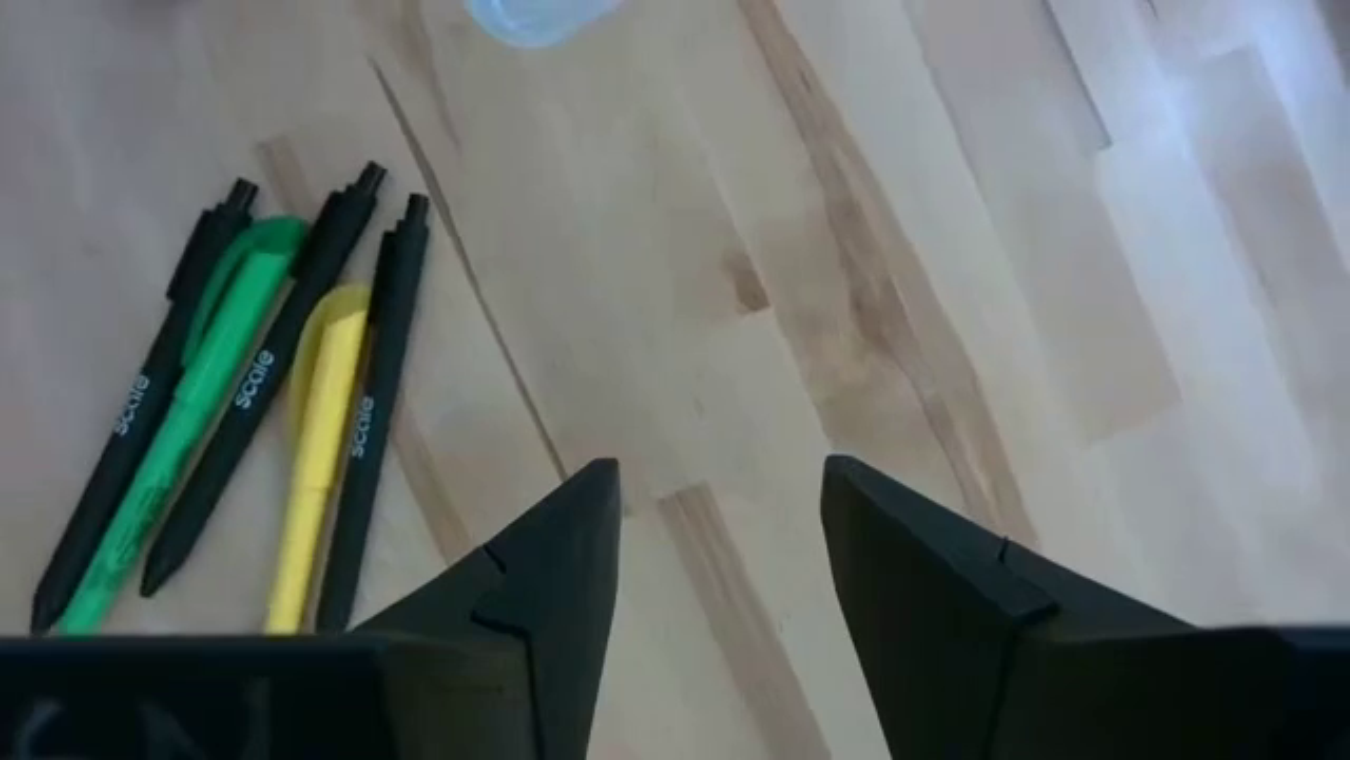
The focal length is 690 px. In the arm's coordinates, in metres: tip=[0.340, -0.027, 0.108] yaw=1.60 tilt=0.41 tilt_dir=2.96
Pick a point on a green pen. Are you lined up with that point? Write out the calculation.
Green pen: pixel (180, 465)
Going straight down, the gripper lands at: (672, 451)
Offset right in the image ≈ -0.147 m
Offset up in the image ≈ -0.003 m
Image right, in the arm's axes = (cos(yaw), sin(yaw)) = (cos(1.60), sin(1.60)) = (-0.029, 1.000)
Image up, in the arm's axes = (-sin(yaw), cos(yaw)) = (-1.000, -0.029)
Move = offset right × image right + offset up × image up = -0.147 × (-0.029, 1.000) + (-0.003) × (-1.000, -0.029) = (0.007, -0.147) m
Target = tip + move = (0.340, -0.027) + (0.007, -0.147) = (0.347, -0.174) m
Length of the move = √(0.007² + (-0.147)²) = 0.147 m
Lined up (within 0.02 m)? 0.147 ≥ 0.02, so no
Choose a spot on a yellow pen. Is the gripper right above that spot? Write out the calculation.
Yellow pen: pixel (317, 444)
Going straight down, the gripper lands at: (672, 451)
Offset right in the image ≈ -0.107 m
Offset up in the image ≈ 0.003 m
Image right, in the arm's axes = (cos(yaw), sin(yaw)) = (cos(1.60), sin(1.60)) = (-0.029, 1.000)
Image up, in the arm's axes = (-sin(yaw), cos(yaw)) = (-1.000, -0.029)
Move = offset right × image right + offset up × image up = -0.107 × (-0.029, 1.000) + 0.003 × (-1.000, -0.029) = (0.000, -0.107) m
Target = tip + move = (0.340, -0.027) + (0.000, -0.107) = (0.340, -0.134) m
Length of the move = √(0.000² + (-0.107)²) = 0.107 m
Lined up (within 0.02 m)? 0.107 ≥ 0.02, so no
